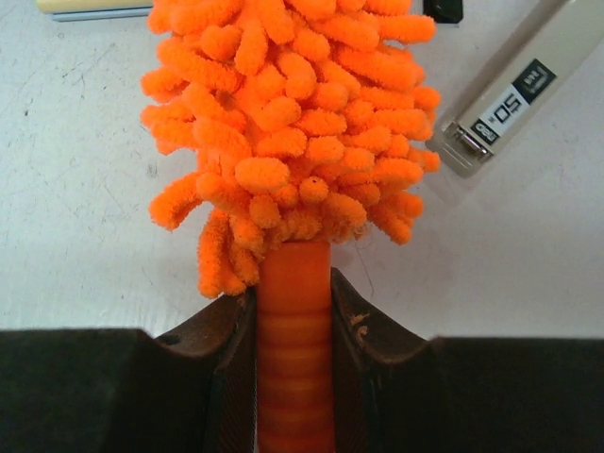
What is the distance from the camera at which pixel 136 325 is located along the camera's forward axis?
192mm

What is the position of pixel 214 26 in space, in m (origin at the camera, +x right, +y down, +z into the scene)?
(-0.023, -0.054, 0.099)

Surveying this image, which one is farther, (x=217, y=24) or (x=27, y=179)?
(x=27, y=179)

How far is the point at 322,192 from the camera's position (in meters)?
0.106

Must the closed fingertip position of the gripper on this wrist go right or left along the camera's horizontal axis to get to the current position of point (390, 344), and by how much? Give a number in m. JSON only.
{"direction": "right", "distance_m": 0.020}

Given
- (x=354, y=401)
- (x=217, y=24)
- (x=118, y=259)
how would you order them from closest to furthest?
(x=354, y=401) < (x=217, y=24) < (x=118, y=259)

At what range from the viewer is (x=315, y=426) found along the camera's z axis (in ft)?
0.371

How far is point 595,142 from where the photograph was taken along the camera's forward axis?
0.206 meters

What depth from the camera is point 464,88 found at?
206 mm

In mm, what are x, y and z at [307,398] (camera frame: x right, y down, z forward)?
(2, 51, 113)

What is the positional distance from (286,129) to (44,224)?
0.161 metres

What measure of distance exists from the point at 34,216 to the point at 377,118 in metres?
0.184

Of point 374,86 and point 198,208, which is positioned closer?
point 374,86

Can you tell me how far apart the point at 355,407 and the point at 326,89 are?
7.9cm

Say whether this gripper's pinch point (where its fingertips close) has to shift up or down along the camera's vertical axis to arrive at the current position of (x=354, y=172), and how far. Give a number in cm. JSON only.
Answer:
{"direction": "up", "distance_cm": 3.4}

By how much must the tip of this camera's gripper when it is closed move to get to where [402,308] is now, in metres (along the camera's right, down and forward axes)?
(0.055, 0.024, 0.048)

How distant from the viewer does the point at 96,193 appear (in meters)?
0.196

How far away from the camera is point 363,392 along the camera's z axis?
60 mm

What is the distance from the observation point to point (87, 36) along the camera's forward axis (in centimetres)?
20.0

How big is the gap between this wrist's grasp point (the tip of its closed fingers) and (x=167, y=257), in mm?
82

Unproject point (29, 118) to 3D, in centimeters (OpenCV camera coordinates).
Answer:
(-14.4, -6.0, 19.7)

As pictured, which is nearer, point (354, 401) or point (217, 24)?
point (354, 401)

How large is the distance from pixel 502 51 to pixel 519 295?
0.136 metres

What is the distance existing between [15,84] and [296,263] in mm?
192

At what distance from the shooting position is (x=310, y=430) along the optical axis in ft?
0.370

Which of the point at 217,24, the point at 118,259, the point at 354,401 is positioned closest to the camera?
the point at 354,401

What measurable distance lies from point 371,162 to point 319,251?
3.2 cm
